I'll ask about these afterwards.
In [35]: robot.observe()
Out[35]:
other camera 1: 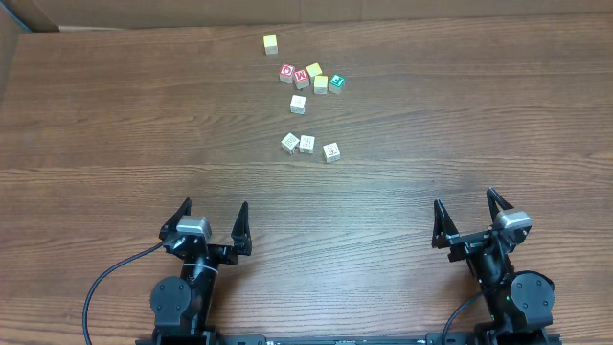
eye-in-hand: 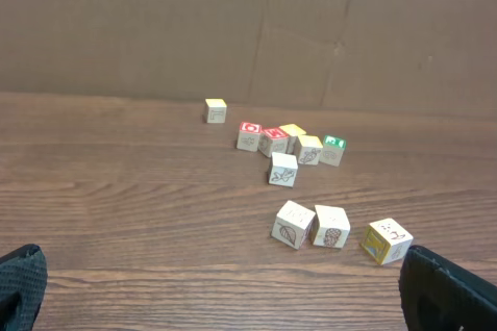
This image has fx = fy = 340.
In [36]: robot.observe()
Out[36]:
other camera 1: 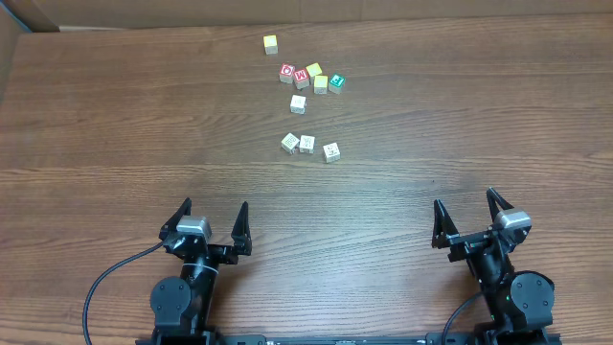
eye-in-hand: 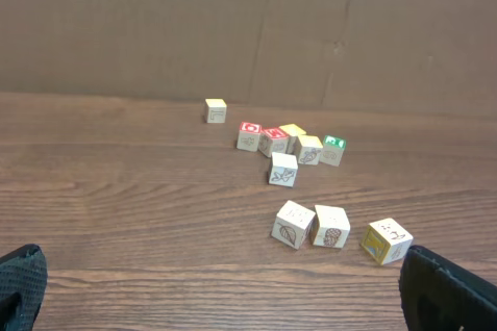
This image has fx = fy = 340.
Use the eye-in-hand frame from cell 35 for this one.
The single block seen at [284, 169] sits 0.410 metres from the camera.
